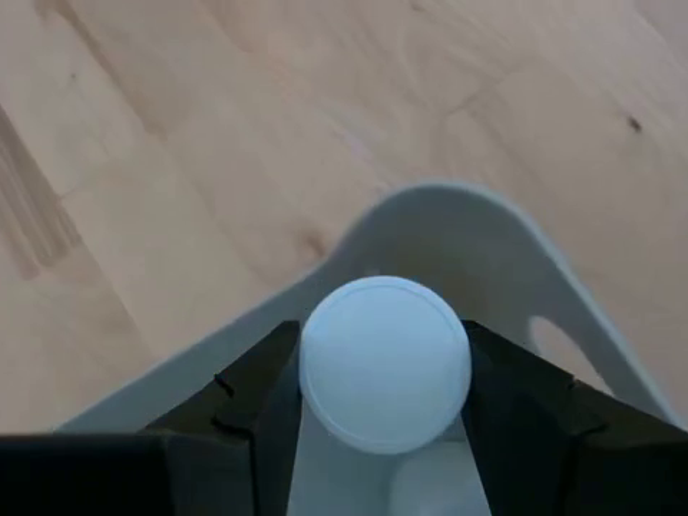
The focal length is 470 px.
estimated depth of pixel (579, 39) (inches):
7.2
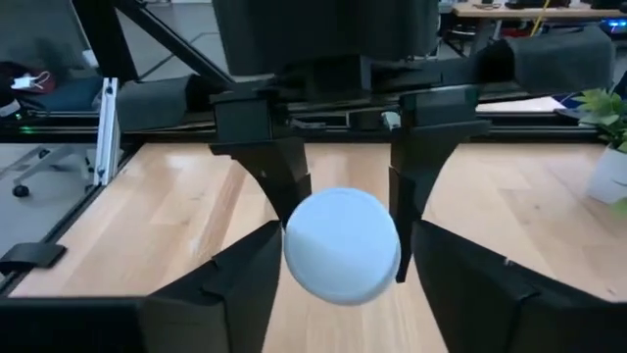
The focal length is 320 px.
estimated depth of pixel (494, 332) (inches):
2.5
